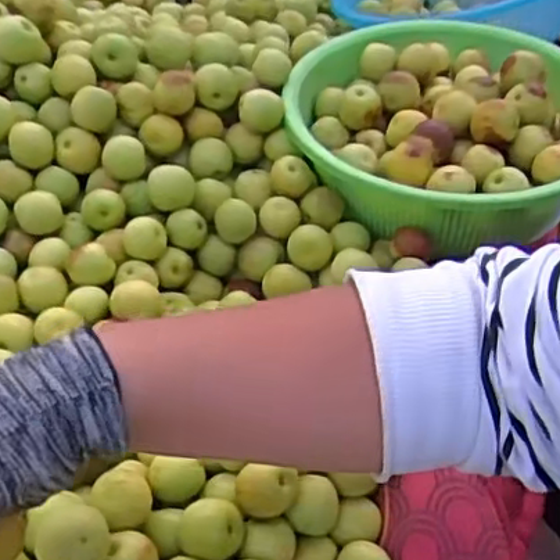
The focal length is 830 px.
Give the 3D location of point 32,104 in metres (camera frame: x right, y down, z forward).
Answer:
(-0.196, -0.138, 0.687)

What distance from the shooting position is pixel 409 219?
0.603 m

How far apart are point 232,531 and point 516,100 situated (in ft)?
1.294

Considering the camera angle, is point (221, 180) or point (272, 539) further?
point (221, 180)

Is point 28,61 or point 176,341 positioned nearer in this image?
point 176,341

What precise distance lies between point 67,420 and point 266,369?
0.082m

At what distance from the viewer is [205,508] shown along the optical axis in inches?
16.95

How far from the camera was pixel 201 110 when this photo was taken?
67.1cm

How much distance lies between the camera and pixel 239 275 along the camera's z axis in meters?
0.645

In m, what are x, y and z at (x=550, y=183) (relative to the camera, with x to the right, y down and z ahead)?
(0.191, -0.068, 0.576)

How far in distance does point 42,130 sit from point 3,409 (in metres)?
0.401

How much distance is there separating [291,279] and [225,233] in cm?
6.4

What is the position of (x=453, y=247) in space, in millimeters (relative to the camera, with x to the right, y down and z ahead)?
(131, -24, 613)

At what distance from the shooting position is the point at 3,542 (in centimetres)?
30.7

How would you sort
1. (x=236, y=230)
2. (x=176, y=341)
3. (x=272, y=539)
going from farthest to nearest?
1. (x=236, y=230)
2. (x=272, y=539)
3. (x=176, y=341)

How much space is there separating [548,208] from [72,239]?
0.352 meters

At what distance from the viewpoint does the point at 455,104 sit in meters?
0.648

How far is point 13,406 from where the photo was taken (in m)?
0.297

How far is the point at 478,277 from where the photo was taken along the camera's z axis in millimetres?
362

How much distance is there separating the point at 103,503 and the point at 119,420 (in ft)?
0.399

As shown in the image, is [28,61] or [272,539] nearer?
[272,539]

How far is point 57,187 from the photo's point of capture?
0.659 metres

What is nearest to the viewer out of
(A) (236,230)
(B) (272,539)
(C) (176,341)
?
(C) (176,341)
